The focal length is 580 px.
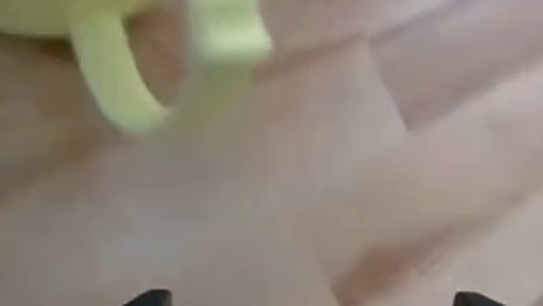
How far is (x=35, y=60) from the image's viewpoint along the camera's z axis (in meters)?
0.172

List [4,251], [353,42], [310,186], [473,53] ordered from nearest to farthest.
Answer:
[4,251] → [310,186] → [353,42] → [473,53]

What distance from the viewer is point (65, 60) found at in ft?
0.581

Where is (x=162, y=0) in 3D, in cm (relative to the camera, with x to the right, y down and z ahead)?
(-3.6, -5.0, 19.9)

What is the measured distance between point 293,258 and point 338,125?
2.29 inches

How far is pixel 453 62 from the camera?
283 mm

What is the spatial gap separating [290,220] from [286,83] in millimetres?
52

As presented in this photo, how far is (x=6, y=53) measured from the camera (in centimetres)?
16.8

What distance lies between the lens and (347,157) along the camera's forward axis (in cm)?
22.9

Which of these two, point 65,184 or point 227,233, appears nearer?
point 65,184

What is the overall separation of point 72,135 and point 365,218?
4.46 inches

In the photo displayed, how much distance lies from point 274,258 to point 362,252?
0.040 m

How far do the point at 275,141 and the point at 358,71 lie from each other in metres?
0.056

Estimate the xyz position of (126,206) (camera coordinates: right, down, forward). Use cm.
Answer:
(-4.4, 1.6, 17.5)

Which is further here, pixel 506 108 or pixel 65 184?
pixel 506 108

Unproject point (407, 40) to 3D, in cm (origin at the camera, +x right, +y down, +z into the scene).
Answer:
(6.1, -4.9, 26.7)

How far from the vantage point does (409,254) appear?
0.234 m

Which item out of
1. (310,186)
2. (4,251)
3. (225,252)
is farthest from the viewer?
(310,186)

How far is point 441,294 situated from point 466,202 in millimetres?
46

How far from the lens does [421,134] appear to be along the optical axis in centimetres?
25.6

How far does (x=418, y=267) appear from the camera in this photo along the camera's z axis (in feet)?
0.769

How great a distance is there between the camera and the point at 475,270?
253 mm
